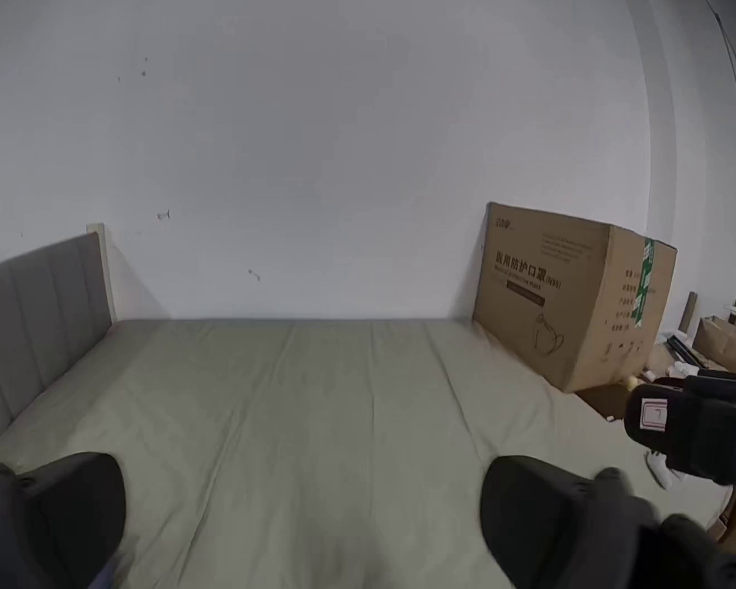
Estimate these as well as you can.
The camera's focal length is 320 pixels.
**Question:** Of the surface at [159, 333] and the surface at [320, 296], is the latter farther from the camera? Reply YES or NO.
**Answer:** YES

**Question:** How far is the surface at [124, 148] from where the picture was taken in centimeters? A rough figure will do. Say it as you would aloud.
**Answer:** Eighty-two centimetres

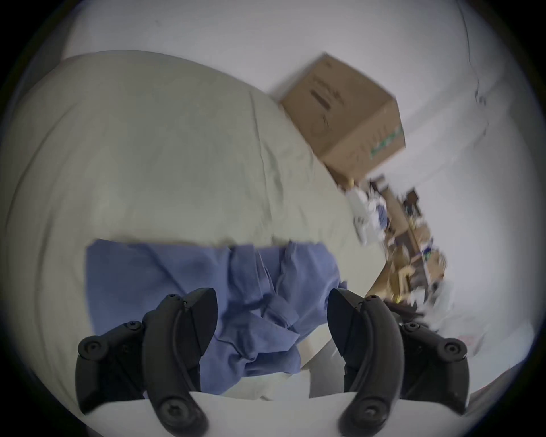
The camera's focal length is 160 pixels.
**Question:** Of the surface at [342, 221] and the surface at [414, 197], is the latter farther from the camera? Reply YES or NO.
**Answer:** YES

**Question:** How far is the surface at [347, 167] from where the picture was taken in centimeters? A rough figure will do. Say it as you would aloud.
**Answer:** Eighty-six centimetres

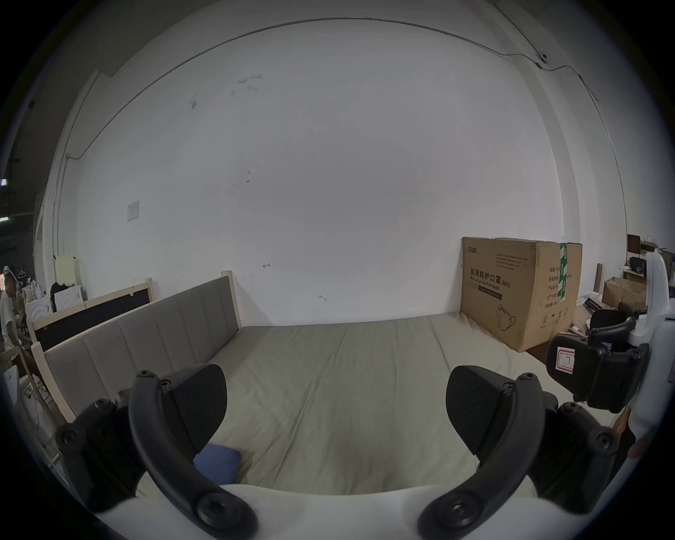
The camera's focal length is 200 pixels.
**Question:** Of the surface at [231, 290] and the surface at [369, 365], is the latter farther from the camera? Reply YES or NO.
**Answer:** NO

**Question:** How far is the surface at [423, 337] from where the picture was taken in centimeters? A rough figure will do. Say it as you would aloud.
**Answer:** Ninety-two centimetres

